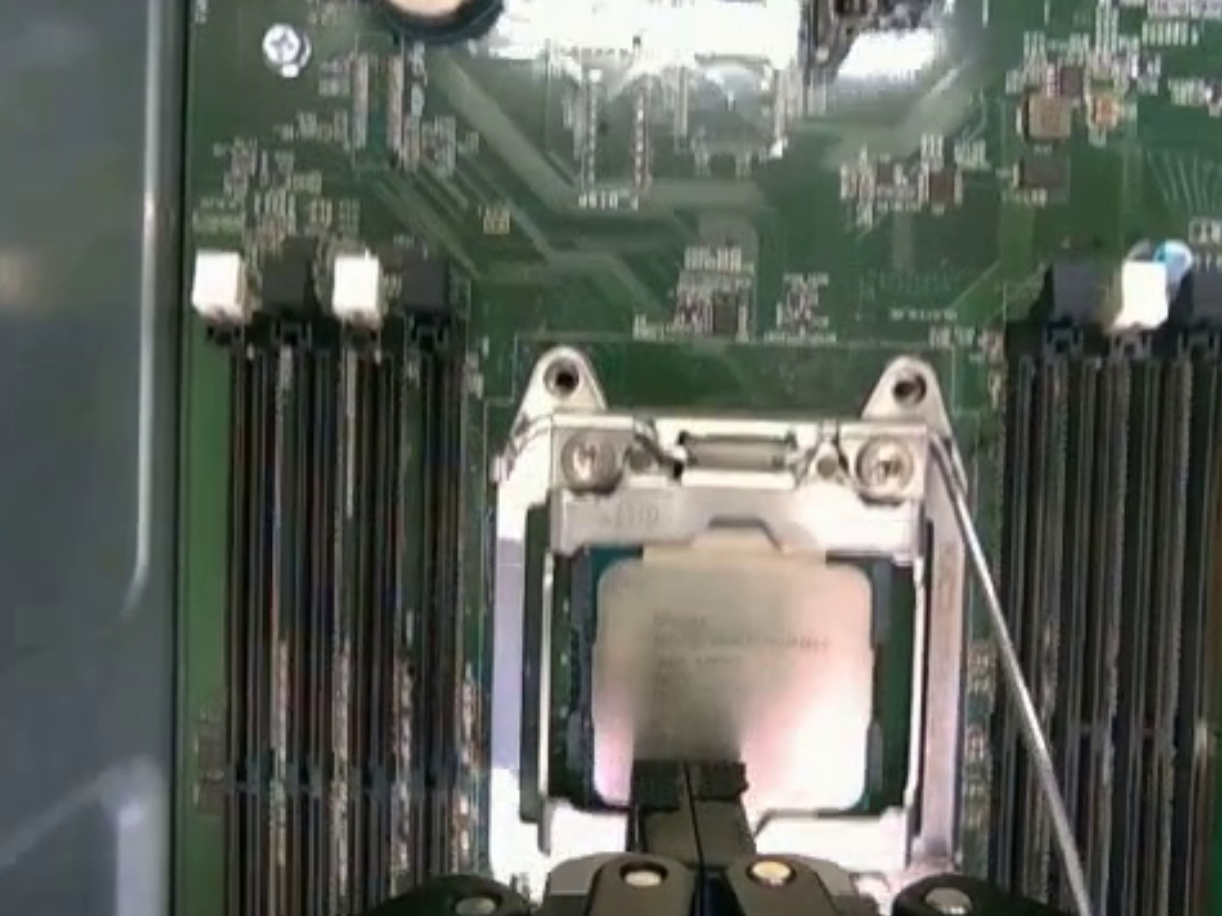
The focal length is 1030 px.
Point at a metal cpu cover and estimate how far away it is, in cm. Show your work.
Location: (716, 590)
Opposite edges: (497, 620), (960, 620)
Span in pixels = 960 − 497 = 463 px
Real span ≈ 7.4 cm
Depth = focal length × real span ÷ span in pixels = 1030 × 7.4 ÷ 463 = 16.5 cm
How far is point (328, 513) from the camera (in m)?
0.164
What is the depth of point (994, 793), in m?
0.165
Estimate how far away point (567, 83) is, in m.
0.165
